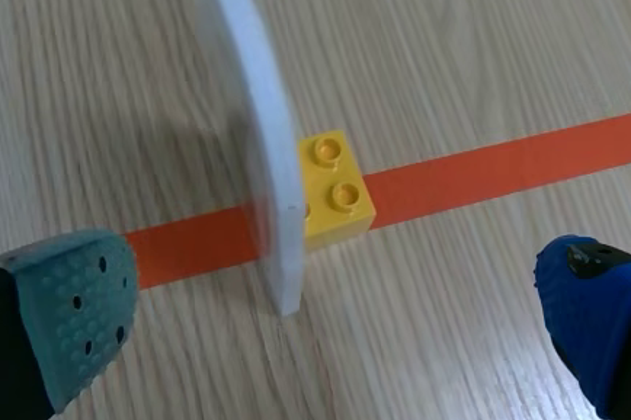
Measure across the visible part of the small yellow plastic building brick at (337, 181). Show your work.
Real size ≈ 3.6 cm
Endpoints: (334, 131), (341, 239)
Size in the image = √((341 - 334)² + (239 - 131)²) = 108 px
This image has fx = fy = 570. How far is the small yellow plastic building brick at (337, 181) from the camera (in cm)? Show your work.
Depth = focal length · real size / size in the image = 570 · 3.6 / 108 = 19.0 cm
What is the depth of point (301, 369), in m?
0.187
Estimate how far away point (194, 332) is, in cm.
18.5
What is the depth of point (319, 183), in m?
0.184
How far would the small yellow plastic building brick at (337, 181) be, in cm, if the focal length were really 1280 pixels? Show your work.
Depth = focal length · real size / size in the image = 1280 · 3.6 / 108 = 42.7 cm
